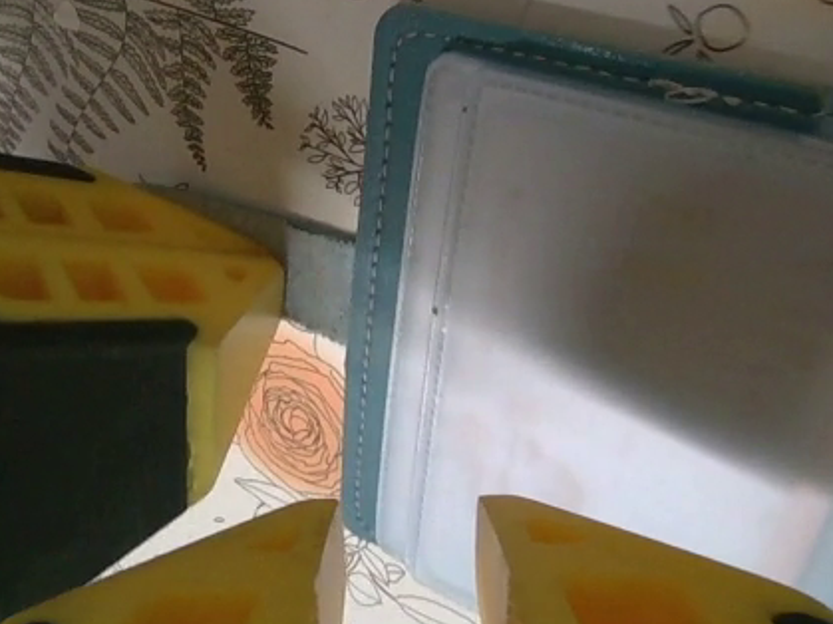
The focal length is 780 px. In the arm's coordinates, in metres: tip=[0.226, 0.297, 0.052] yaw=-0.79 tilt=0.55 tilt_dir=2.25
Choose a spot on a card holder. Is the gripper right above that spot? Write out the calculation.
Card holder: pixel (670, 301)
Spot straight below the gripper: (516, 401)
Gap right in the picture ≈ 0.021 m
Gap up in the picture ≈ 0.021 m
Picture right, in the arm's axes = (cos(yaw), sin(yaw)) = (cos(-0.79), sin(-0.79)) = (0.704, -0.710)
Picture up, in the arm's axes = (-sin(yaw), cos(yaw)) = (0.710, 0.704)
Move = gap right × picture right + gap up × picture up = 0.021 × (0.704, -0.710) + 0.021 × (0.710, 0.704) = (0.030, 0.000) m
Target = tip + move = (0.226, 0.297) + (0.030, 0.000) = (0.256, 0.297) m
Distance to move = √(0.030² + 0.000²) = 0.030 m
Lined up (within 0.02 m)? 0.030 ≥ 0.02, so no
